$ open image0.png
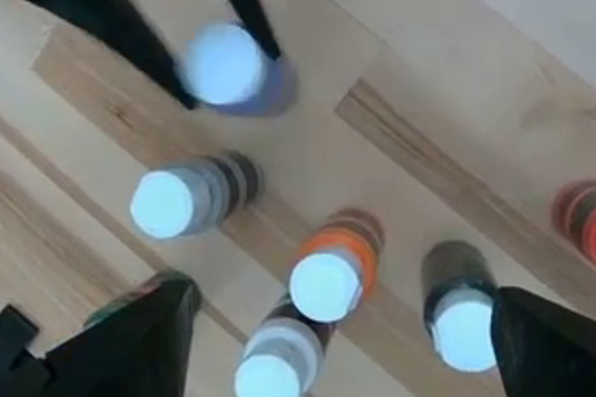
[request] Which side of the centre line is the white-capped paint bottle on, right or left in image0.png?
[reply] left
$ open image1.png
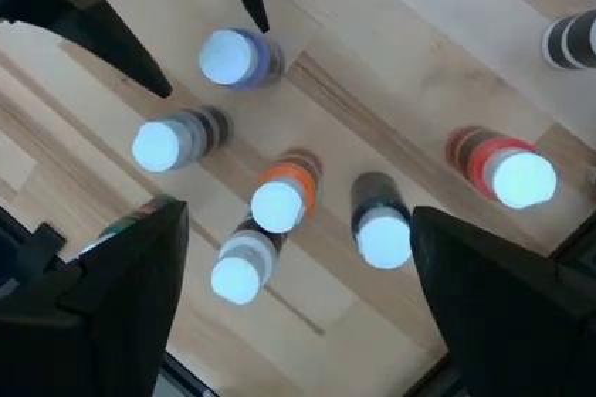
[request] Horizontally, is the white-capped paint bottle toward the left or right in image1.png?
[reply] left
